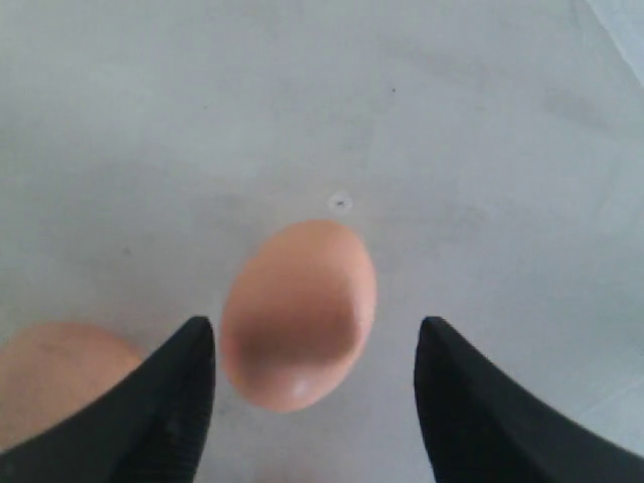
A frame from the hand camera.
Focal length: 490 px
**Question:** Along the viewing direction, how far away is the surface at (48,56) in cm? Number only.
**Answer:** 16.4

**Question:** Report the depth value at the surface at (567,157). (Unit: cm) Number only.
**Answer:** 16.8

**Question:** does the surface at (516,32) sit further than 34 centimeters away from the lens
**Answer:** No

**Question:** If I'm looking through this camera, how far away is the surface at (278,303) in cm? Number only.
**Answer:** 15.2

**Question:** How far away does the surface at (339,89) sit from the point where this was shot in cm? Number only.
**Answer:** 16.5

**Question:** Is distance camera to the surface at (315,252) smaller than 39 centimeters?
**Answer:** Yes

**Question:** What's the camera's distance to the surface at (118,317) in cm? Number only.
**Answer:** 17.9

